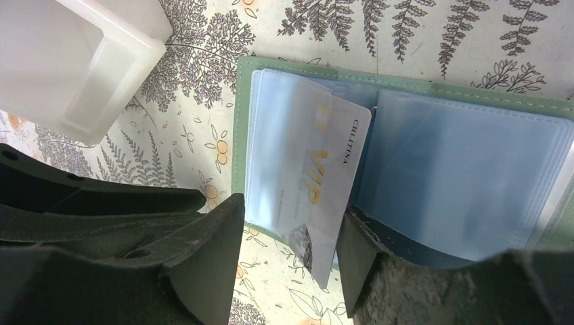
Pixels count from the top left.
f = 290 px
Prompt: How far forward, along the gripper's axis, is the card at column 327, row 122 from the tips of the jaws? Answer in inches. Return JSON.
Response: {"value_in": 0.4}

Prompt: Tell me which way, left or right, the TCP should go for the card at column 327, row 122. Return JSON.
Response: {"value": "right"}

